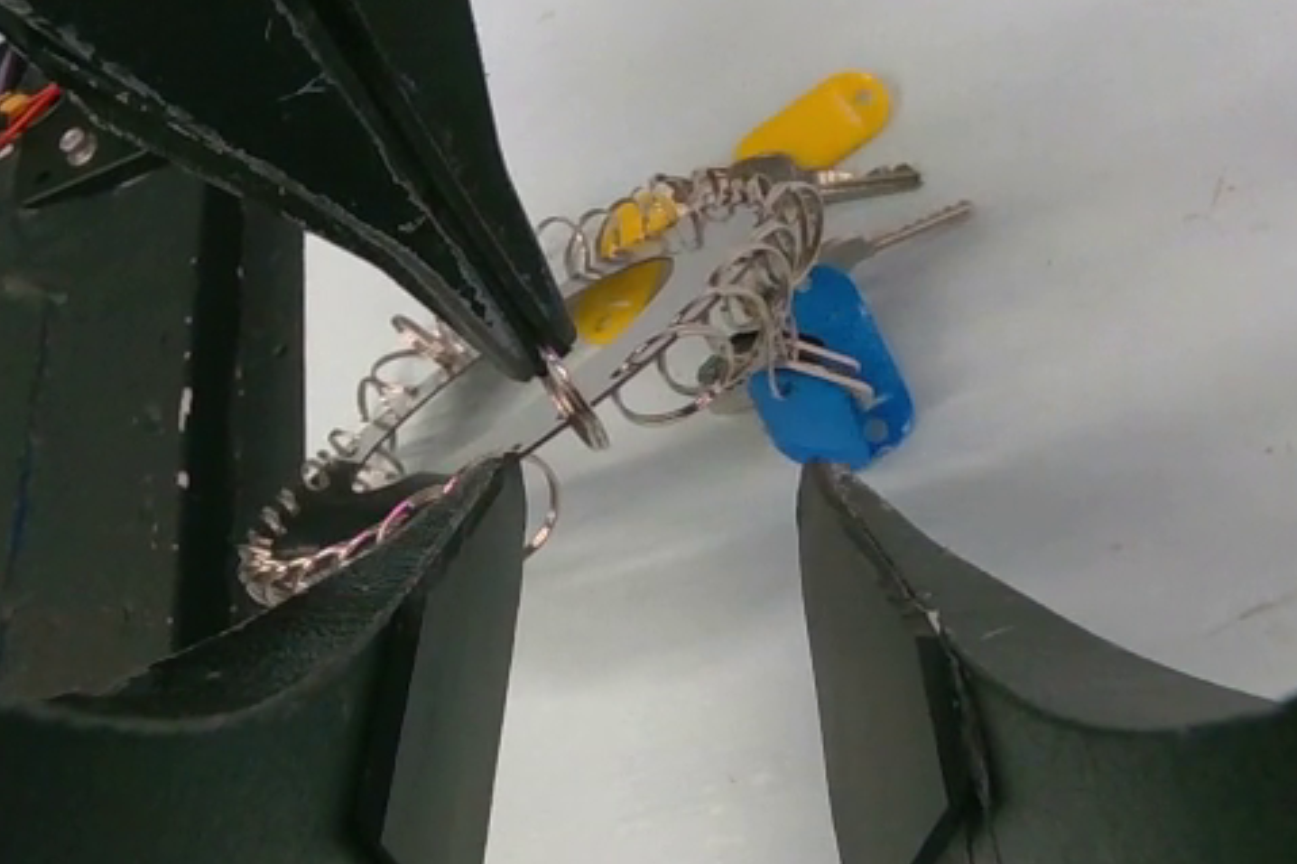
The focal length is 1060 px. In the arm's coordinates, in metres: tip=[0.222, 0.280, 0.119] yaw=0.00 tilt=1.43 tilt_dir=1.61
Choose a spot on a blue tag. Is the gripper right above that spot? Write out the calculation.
Blue tag: at (813, 421)
Where the gripper would land: (803, 665)
Error right in the image ≈ 0.011 m
Error up in the image ≈ 0.046 m
Image right, in the arm's axes = (cos(yaw), sin(yaw)) = (cos(0.00), sin(0.00)) = (1.000, 0.000)
Image up, in the arm's axes = (-sin(yaw), cos(yaw)) = (0.000, 1.000)
Move = error right · image right + error up · image up = 0.011 · (1.000, 0.000) + 0.046 · (0.000, 1.000) = (0.011, 0.046) m
New position = tip + move = (0.222, 0.280) + (0.011, 0.046) = (0.233, 0.326) m
Length of the move = √(0.011² + 0.046²) = 0.047 m
Lined up (within 0.02 m)? 0.047 ≥ 0.02, so no
